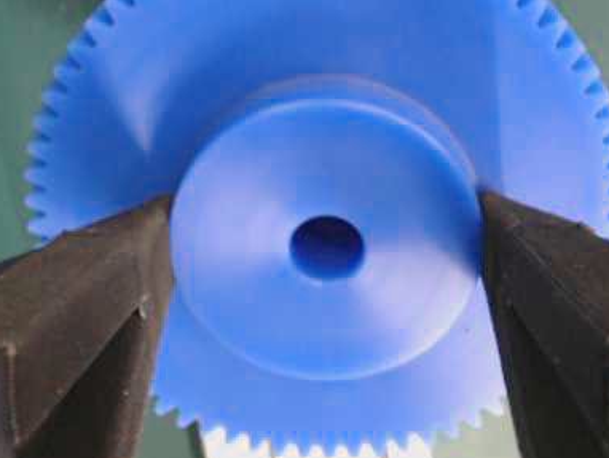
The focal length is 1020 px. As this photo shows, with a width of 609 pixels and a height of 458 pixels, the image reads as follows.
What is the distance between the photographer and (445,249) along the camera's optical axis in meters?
0.153

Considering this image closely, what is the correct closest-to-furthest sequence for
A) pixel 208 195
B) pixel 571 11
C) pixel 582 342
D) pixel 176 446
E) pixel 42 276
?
pixel 582 342, pixel 42 276, pixel 208 195, pixel 571 11, pixel 176 446

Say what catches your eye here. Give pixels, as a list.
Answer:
- small gear (340, 15)

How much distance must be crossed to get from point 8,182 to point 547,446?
0.634ft

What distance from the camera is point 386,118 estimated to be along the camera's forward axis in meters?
0.143

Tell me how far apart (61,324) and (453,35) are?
0.078 meters

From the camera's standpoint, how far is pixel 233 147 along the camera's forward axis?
0.483 feet

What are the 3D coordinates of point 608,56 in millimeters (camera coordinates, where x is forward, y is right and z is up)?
(250, 76, 43)

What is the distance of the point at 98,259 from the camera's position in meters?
0.127

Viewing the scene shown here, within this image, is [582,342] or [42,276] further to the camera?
[42,276]

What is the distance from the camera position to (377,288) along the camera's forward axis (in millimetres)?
156

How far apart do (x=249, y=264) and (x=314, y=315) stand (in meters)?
0.013

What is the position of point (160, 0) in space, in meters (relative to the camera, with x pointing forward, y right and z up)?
(0.154, -0.022, 0.035)

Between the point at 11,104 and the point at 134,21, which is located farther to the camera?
the point at 11,104

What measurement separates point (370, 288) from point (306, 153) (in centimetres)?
2.4

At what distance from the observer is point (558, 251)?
0.124 metres

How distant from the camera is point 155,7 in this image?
15.4 cm

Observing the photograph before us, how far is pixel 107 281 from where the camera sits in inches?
4.88
